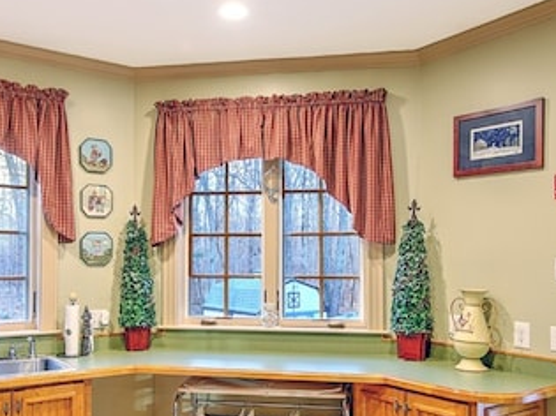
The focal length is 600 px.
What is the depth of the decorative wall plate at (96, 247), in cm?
367.4
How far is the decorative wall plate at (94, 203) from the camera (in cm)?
368.2
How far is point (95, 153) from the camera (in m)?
3.684
